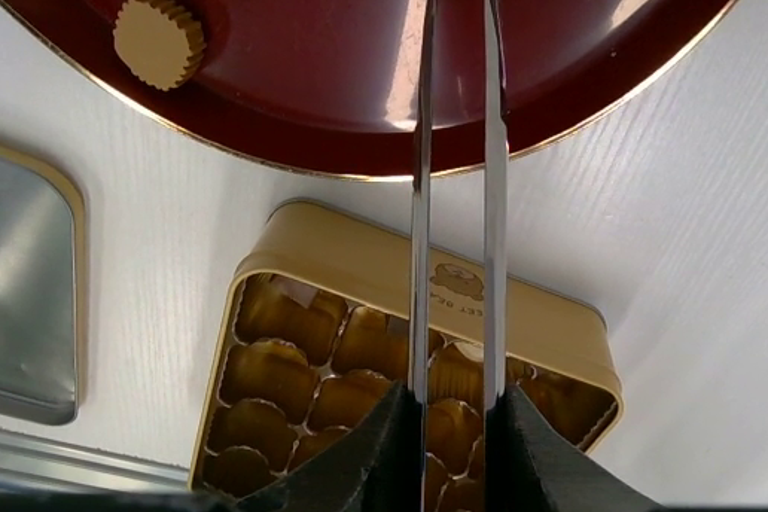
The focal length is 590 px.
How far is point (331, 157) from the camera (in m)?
0.23
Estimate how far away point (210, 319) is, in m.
0.31
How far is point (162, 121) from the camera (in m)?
0.22
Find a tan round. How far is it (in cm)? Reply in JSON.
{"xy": [158, 39], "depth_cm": 20.5}
